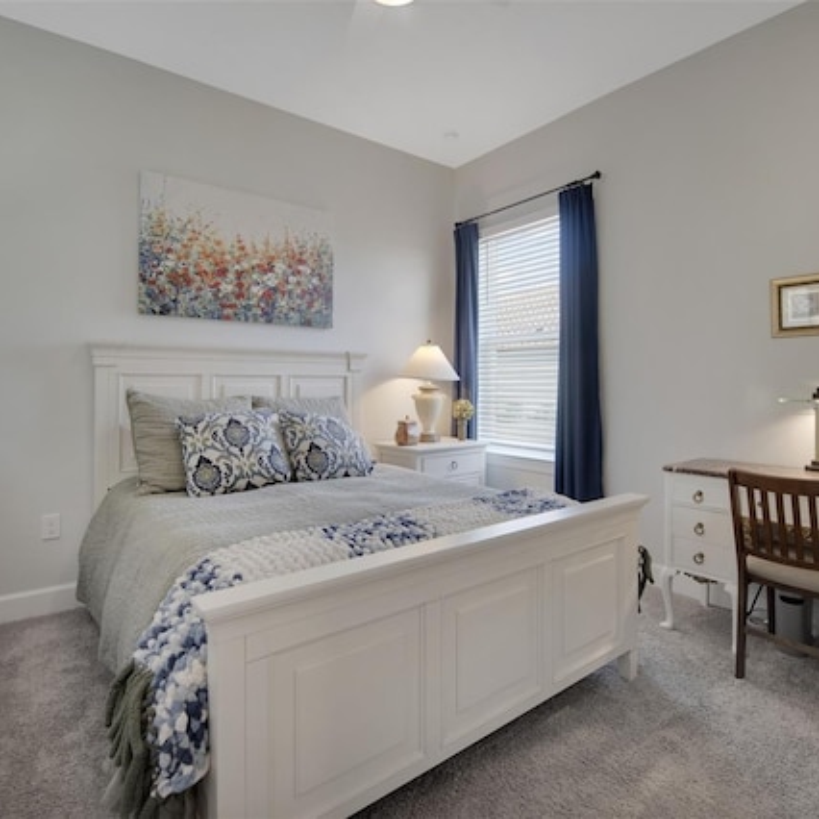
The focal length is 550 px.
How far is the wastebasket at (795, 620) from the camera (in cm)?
231.8
